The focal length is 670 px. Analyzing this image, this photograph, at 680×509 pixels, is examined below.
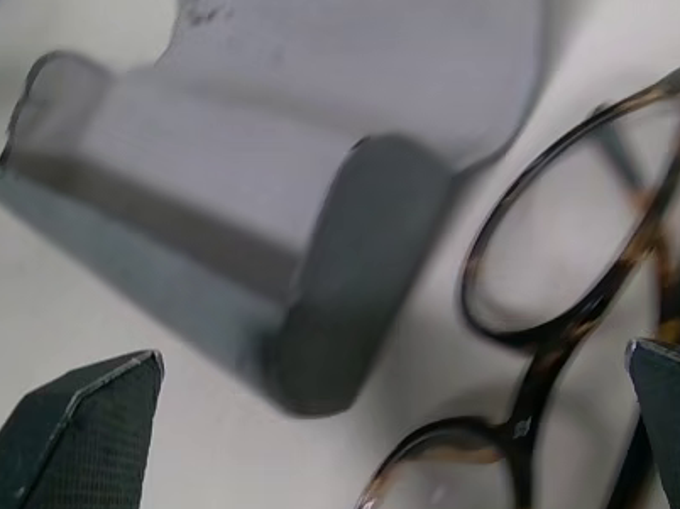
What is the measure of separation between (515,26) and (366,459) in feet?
0.362

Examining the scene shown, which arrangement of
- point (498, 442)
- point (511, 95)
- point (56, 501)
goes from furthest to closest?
1. point (511, 95)
2. point (498, 442)
3. point (56, 501)

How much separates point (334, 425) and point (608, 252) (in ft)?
0.224

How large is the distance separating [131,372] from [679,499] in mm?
73

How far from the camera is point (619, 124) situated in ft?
0.477

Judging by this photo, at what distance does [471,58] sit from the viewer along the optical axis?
174 millimetres

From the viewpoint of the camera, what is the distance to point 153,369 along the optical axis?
0.313 feet

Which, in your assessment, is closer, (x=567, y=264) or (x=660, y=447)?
(x=660, y=447)

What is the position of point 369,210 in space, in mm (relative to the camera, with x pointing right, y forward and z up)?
(6, 133, 8)

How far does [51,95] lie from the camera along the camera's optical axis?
0.231 meters

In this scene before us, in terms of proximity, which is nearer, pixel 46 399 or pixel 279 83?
pixel 46 399

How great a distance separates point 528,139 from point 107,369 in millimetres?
110

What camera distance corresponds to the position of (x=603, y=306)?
123 mm

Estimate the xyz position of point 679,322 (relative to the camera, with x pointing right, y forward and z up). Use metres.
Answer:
(0.059, 0.115, -0.012)

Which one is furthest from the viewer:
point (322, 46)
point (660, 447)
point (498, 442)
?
point (322, 46)

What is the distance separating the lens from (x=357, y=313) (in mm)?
140

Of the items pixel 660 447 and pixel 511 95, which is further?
pixel 511 95

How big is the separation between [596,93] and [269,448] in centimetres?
10.9

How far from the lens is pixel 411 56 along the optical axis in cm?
18.6

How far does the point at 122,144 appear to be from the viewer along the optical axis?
219mm

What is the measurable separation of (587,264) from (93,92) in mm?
177

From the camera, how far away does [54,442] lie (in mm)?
65

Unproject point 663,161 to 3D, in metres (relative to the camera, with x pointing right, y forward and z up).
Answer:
(0.065, 0.136, 0.019)
